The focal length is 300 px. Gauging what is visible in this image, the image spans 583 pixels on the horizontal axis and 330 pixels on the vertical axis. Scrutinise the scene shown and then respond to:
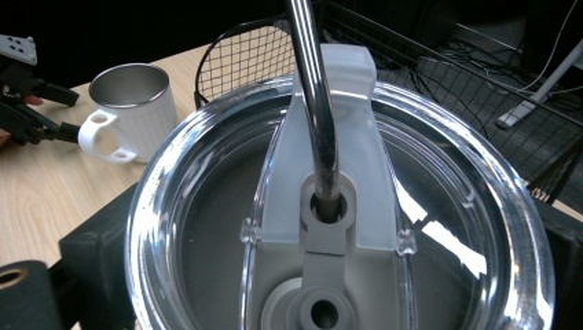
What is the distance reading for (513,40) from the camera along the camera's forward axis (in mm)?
1911

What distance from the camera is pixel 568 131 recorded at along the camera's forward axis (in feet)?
5.068

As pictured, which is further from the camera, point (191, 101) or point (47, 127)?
point (191, 101)

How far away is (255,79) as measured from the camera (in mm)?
541

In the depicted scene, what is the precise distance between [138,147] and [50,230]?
127 mm

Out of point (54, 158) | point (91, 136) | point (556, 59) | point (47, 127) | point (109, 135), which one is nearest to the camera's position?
point (91, 136)

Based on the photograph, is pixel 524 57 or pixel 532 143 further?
pixel 524 57

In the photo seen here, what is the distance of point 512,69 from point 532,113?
386mm

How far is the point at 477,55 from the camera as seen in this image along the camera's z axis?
1941 millimetres

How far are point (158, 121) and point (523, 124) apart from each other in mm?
1816

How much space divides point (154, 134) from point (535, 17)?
215.8cm

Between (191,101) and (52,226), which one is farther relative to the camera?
(191,101)

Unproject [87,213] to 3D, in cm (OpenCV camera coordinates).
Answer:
(-23.5, 5.7, 34.2)

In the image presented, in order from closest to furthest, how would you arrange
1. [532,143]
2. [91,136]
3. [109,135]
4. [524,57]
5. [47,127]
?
[91,136] → [47,127] → [109,135] → [532,143] → [524,57]

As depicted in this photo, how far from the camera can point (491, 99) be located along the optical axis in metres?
1.660

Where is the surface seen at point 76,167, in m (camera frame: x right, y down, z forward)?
(-0.278, 0.003, 0.384)

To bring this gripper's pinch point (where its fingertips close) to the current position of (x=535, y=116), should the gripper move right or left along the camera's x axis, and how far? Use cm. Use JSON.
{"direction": "right", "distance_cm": 131.1}

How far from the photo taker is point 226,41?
62.5cm

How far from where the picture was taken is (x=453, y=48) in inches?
77.50

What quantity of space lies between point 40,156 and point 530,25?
89.92 inches

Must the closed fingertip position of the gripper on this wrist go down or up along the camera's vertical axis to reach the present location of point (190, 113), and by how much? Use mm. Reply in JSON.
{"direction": "up", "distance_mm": 87}

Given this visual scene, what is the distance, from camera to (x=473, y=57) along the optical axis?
6.293 ft

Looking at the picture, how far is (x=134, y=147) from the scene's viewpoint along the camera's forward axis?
364mm

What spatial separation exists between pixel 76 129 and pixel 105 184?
0.085 m

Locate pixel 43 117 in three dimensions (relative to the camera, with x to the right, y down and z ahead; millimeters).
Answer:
(-301, -57, 361)

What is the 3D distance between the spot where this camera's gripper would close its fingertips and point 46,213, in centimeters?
37.0

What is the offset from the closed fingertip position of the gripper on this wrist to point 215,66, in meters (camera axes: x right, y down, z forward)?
(-0.151, -0.190, 0.446)
